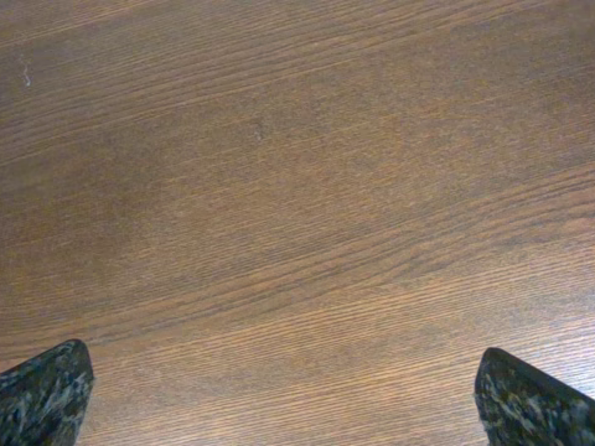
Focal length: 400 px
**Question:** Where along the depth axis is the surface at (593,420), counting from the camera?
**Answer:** Estimated at 6.4 centimeters.

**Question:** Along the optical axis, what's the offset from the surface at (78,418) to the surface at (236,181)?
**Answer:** Approximately 21.4 centimeters.

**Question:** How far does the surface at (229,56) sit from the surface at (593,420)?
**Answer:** About 32.2 centimeters apart.

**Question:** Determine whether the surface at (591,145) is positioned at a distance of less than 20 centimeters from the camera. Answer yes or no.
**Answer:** no

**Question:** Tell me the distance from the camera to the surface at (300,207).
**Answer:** About 29.3 centimeters.

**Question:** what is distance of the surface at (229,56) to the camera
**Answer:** About 32.1 centimeters from the camera.

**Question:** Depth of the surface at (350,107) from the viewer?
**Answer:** Roughly 30.2 centimeters.

